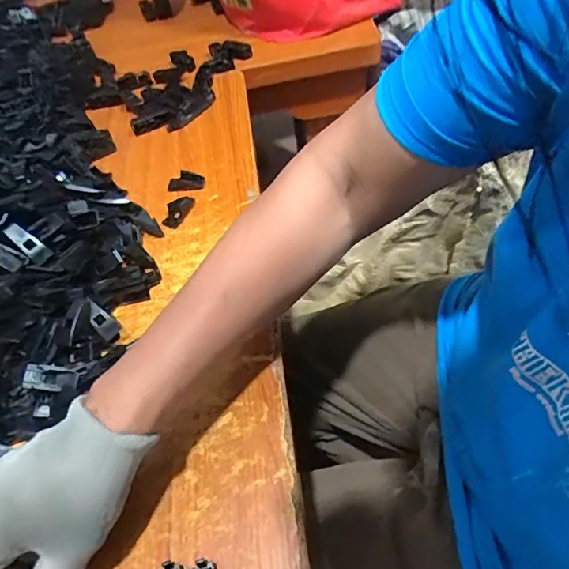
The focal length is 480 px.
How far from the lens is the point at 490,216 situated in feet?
1.75

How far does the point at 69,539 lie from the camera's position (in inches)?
10.35

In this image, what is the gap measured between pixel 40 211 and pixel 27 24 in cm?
59.0

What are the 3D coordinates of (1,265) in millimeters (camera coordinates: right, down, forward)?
(-237, -16, 397)

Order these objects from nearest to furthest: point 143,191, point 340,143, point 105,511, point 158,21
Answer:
point 105,511 < point 340,143 < point 143,191 < point 158,21

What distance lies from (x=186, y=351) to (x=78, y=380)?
0.13 meters

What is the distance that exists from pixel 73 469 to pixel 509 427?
274mm

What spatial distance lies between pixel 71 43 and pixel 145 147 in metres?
0.34

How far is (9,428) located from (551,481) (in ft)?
1.23

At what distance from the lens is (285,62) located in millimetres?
689

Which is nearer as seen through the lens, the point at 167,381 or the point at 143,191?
the point at 167,381

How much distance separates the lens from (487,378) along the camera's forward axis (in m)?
0.35

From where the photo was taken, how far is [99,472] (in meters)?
0.27

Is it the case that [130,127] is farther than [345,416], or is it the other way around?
[130,127]

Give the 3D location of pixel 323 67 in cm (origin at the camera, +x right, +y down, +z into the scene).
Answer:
(5.8, -31.9, 69.9)

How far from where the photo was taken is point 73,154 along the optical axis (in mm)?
562

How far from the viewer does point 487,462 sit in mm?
345

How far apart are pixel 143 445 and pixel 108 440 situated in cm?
2.0

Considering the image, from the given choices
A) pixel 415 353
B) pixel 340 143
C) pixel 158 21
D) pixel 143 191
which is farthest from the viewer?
pixel 158 21

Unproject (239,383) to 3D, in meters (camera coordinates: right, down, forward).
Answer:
(-0.036, 0.080, 0.382)

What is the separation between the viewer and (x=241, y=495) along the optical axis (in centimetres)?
32.8

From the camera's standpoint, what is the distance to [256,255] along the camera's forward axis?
1.045 feet

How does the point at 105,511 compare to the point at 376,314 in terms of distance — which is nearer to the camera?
the point at 105,511
